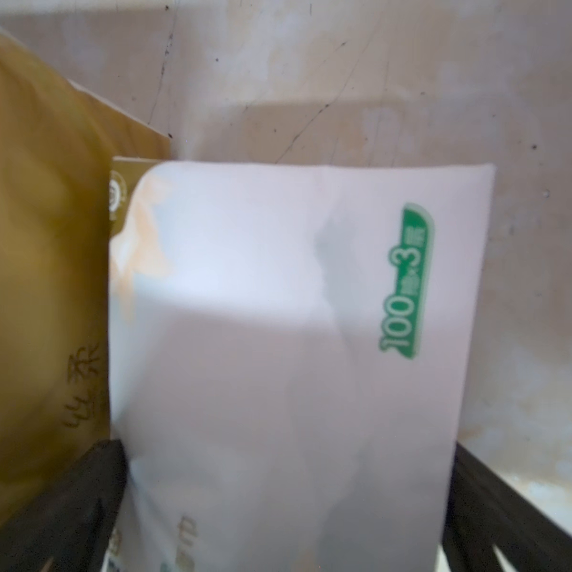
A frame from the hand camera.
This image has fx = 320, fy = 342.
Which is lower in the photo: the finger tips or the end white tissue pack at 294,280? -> the finger tips
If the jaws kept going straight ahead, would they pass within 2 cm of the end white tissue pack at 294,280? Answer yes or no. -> no
